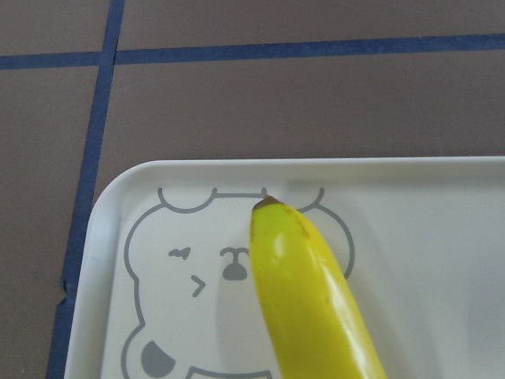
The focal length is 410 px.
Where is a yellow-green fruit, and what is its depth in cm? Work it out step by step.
Position in the image: (321, 341)
Edge pixels: (262, 313), (345, 280)
Span in the image = √((345 - 262)² + (313 - 280)²) = 89 px
True span ≈ 3.6 cm
Distance = focal length · true span / span in the image = 410 · 3.6 / 89 = 16.6 cm
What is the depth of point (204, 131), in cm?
22.6
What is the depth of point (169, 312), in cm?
19.7
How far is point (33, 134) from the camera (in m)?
0.239
